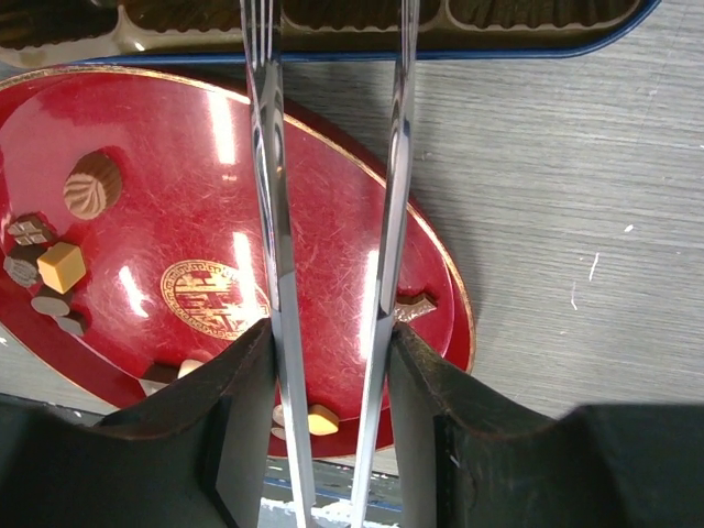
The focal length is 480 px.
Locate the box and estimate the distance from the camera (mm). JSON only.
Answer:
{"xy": [319, 26], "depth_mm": 125}

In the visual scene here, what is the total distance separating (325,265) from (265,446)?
13.4cm

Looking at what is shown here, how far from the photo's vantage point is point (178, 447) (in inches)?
2.32

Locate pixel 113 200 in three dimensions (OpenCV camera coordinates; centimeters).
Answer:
(-12.0, -3.2, 23.6)

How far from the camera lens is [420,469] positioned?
0.093m

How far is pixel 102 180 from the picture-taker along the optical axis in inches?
8.79

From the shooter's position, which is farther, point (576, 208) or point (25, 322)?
point (25, 322)

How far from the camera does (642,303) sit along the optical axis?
0.773 ft

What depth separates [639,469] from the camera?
0.033 meters

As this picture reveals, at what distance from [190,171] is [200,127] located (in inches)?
1.01

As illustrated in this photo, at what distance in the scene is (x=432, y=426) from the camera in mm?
81

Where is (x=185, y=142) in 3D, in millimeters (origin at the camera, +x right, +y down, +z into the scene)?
(-76, -55, 214)

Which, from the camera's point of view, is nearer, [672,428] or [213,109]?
[672,428]

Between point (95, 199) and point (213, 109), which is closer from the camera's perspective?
point (213, 109)

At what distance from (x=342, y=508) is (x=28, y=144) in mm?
425

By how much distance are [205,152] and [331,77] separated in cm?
7.0

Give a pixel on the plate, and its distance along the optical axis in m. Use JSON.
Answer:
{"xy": [165, 144], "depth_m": 0.217}

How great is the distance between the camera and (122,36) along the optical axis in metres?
0.129

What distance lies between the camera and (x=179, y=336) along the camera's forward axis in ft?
1.050
